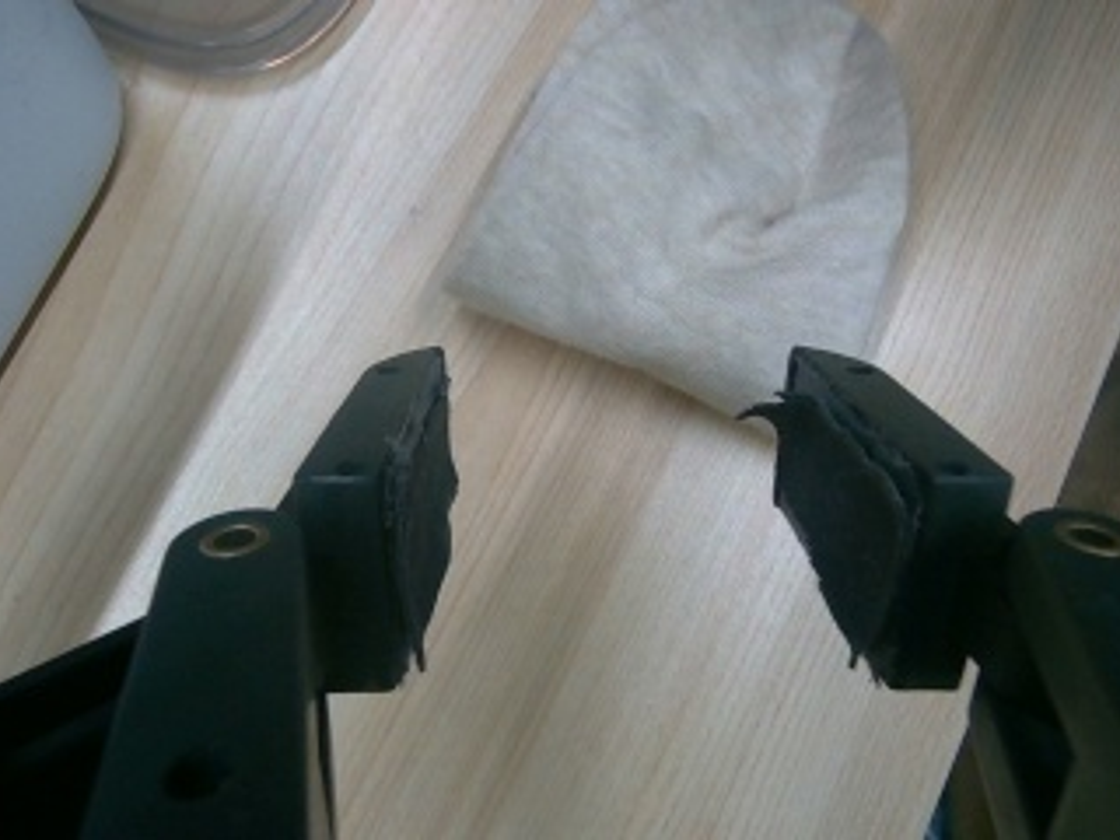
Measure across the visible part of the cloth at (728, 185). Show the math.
Real span: about 8.0 cm
Endpoints: (534, 105), (890, 252)
Apparent span = sqrt((890 - 534)^2 + (252 - 105)^2) = 385 px
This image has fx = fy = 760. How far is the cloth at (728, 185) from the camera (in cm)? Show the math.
Depth = focal length * real span / apparent span = 760 * 8.0 / 385 = 15.8 cm
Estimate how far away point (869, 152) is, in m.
0.175
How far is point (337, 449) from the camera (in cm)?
8.4
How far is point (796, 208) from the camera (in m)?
0.163
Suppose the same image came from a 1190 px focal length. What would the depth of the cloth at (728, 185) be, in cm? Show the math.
Depth = focal length * real span / apparent span = 1190 * 8.0 / 385 = 24.7 cm
